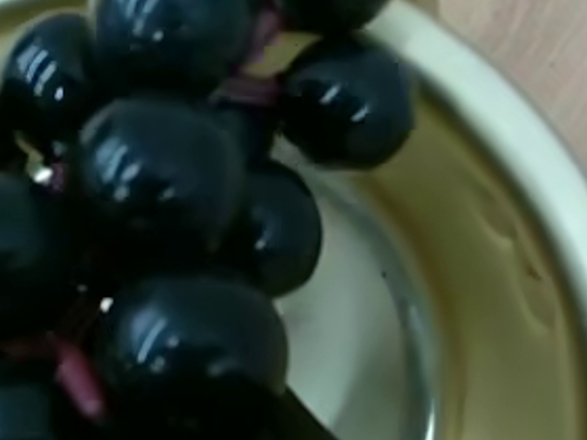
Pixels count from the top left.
Q: Given 7 cm, is the surface at (15, 397) nearer the camera than that?
A: Yes
B: No
A: B
Q: If I drew a straight line from the surface at (464, 330) to the surface at (342, 126), how long would it be?
A: 7.4 cm
B: 5.2 cm
C: 10.5 cm
A: A
Q: distance camera the surface at (342, 126)
A: 42.4 cm
B: 27.2 cm
C: 17.5 cm
D: 11.2 cm
A: D
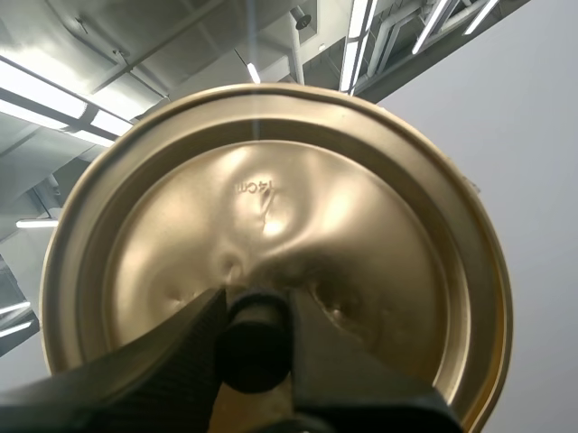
Q: Given 90 cm, is the surface at (515, 63) nearer the camera than that?
A: No
B: Yes
A: B
Q: If I drew a straight line from the surface at (492, 90) to the surface at (515, 63), how long would it be?
A: 3.8 cm
B: 6.4 cm
A: A
Q: distance camera the surface at (492, 90)
A: 22.1 cm
B: 39.3 cm
C: 12.5 cm
A: B
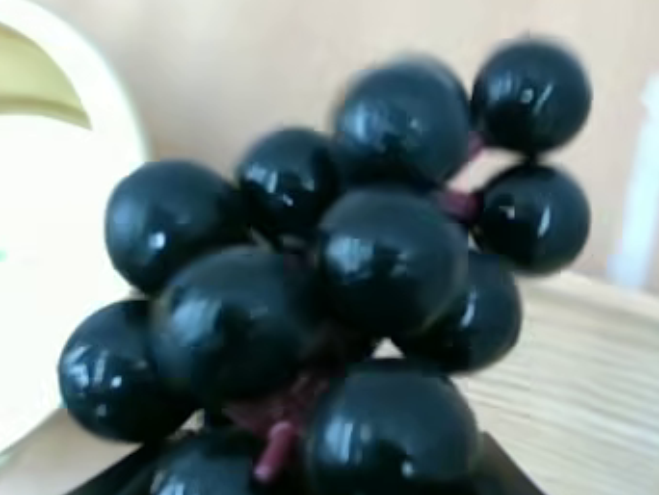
Q: Given 16 cm, is the surface at (582, 472) nearer the camera than that?
A: Yes
B: No
A: B
Q: If I drew a straight line from the surface at (185, 470) to the surface at (582, 472), how long would it be?
A: 36.3 cm
B: 18.7 cm
C: 70.5 cm
D: 137.1 cm
A: B
Q: distance camera the surface at (108, 355)
A: 5.7 cm
B: 9.7 cm
A: B
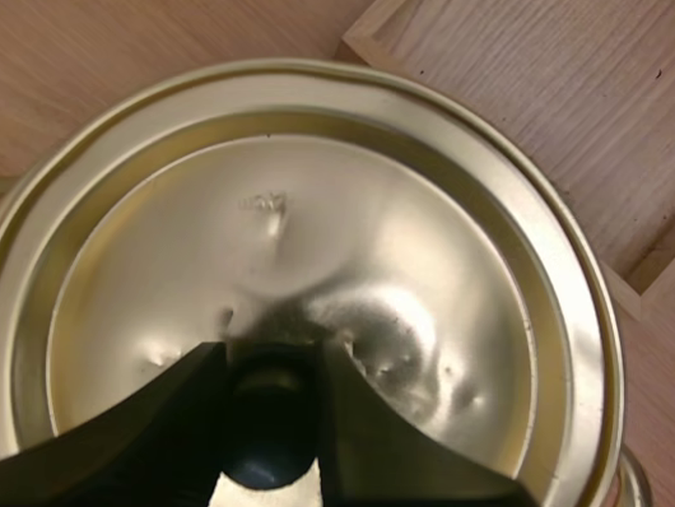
Q: Given 20 cm, is the surface at (157, 398) nearer the camera than that?
A: Yes
B: No
A: A
Q: If I drew a straight line from the surface at (474, 40) to the surface at (494, 419), how long would it be?
A: 14.5 cm
B: 25.1 cm
A: A
Q: distance camera the surface at (474, 40)
A: 10.7 cm
B: 37.0 cm
C: 19.9 cm
D: 68.8 cm
A: C
